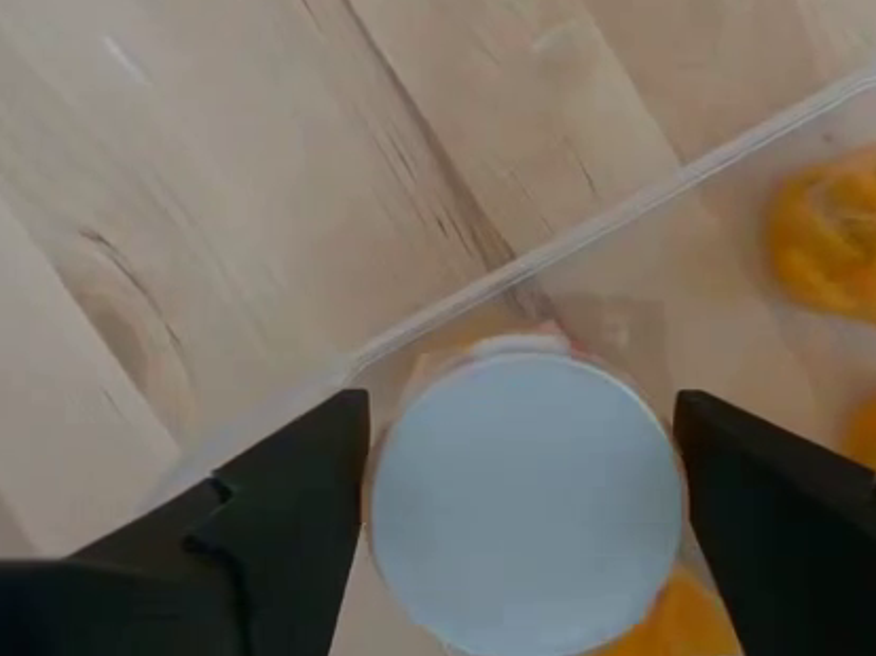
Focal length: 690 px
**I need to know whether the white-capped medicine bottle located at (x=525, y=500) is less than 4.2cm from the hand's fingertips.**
Yes

